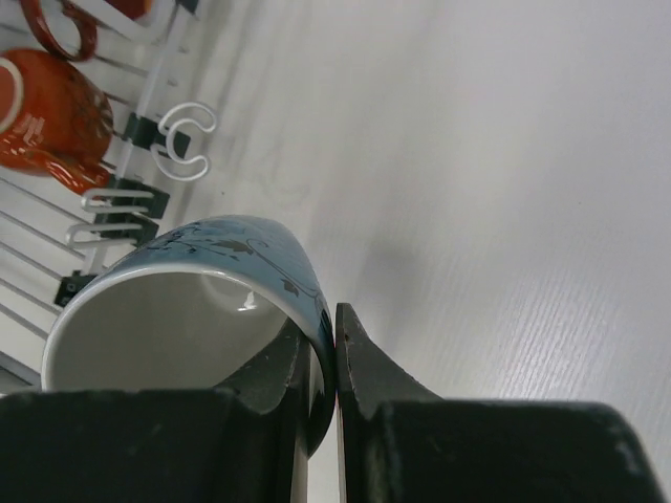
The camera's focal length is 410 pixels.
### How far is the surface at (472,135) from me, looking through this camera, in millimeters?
265

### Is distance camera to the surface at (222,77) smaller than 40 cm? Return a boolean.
True

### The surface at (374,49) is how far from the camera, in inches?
11.2

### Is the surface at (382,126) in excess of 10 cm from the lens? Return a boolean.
True

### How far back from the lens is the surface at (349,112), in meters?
0.289

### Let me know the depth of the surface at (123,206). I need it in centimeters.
26.3

